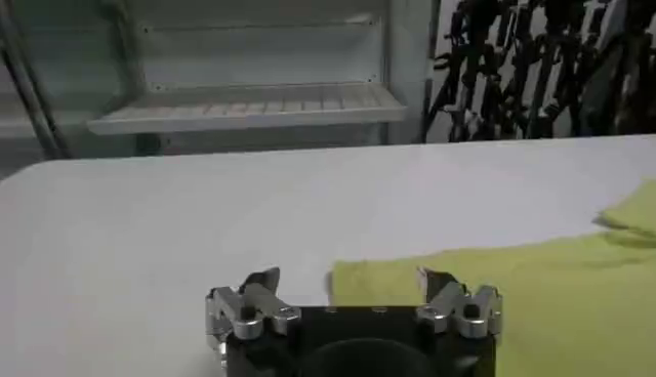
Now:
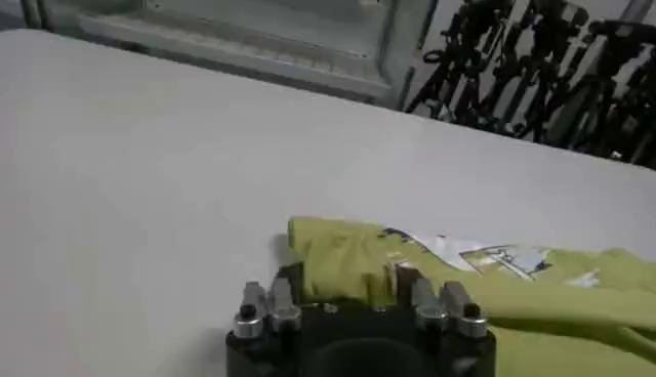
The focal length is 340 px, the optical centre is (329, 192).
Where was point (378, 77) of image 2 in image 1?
[391, 99]
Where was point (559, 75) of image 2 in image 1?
[582, 43]
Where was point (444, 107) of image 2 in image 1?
[467, 110]
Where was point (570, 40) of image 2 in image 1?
[586, 4]
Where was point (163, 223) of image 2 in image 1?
out of view
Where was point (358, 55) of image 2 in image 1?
[363, 81]
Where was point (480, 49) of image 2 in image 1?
[492, 43]
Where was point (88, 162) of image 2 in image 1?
[109, 339]
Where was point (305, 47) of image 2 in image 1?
[308, 88]
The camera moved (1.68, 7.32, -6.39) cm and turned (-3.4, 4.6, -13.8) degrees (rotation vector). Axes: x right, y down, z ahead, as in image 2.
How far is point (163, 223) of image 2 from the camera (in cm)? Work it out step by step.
In image 1: out of view, so can't triangulate
Depth by eye ≈ 24.7 cm
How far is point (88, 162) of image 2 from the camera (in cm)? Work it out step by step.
In image 1: (109, 339)
Lens distortion: small
Corrected for the turn = (109, 339) rotated by (3.4, -4.6, 13.8) degrees = (45, 262)
Disparity in y = 262 − 162 = 100 px
Pixels from centre = 262 − 192 = 70 px
Depth = (focal length × move down − pixels from centre × move ahead) / disparity = (340 × 7.32 − 70 × (-6.39)) / 100 = (2488.8 − (-447.3)) / 100 = 2936.1 / 100 = 29.4 cm
